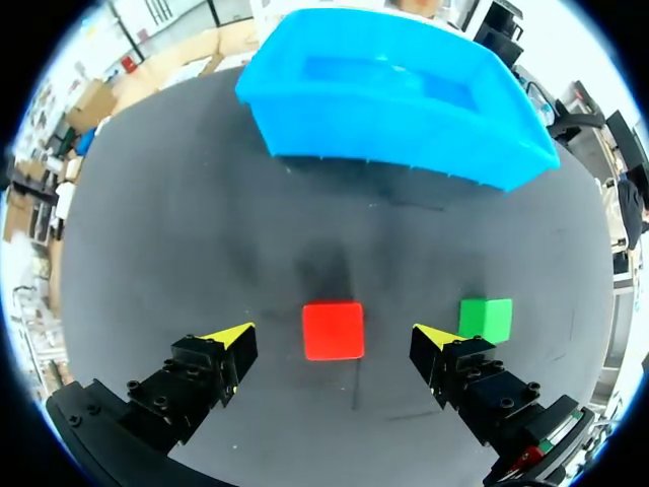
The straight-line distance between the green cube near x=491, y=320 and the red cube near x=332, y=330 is 10.3 centimeters.
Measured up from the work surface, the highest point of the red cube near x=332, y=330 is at 2.9 centimeters.
